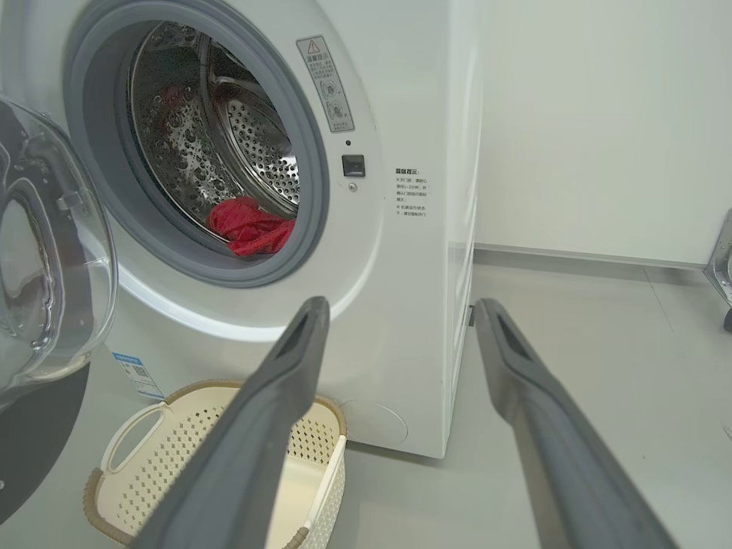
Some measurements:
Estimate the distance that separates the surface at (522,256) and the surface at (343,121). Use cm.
90.9 cm.
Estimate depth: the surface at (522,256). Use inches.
43.7 in.
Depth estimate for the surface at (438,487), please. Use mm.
527 mm.
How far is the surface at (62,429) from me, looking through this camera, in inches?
15.2 in.
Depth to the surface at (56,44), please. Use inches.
15.5 in.
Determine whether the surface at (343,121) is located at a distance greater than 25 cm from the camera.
Yes.
